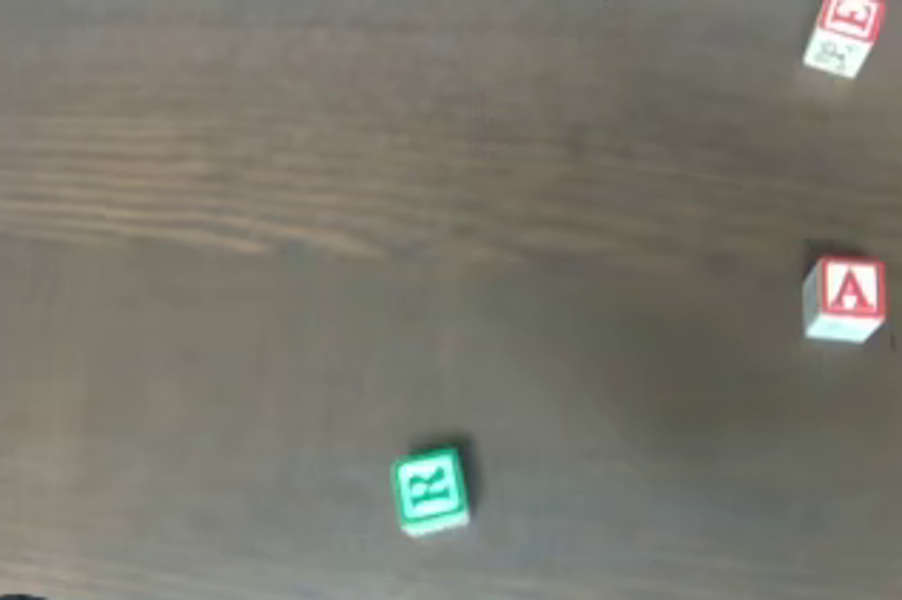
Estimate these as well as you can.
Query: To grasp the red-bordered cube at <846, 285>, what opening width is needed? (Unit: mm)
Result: 36 mm
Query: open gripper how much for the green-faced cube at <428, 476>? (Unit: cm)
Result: 3 cm
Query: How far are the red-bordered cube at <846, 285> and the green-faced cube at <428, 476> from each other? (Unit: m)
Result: 0.21 m
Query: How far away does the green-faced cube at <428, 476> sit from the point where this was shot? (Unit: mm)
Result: 412 mm
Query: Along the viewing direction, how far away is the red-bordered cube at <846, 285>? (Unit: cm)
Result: 43 cm
